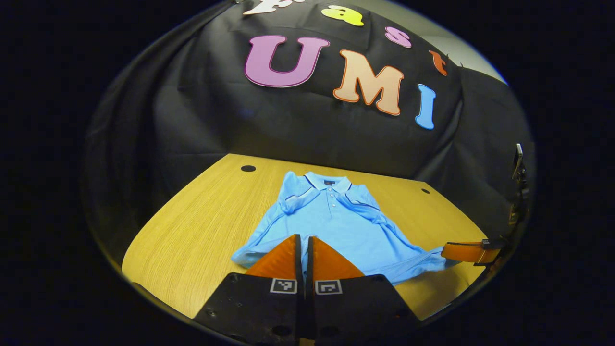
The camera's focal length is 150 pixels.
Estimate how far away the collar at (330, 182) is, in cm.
50.9
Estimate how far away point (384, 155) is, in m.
0.625
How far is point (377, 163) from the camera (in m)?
0.641
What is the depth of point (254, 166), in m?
0.517
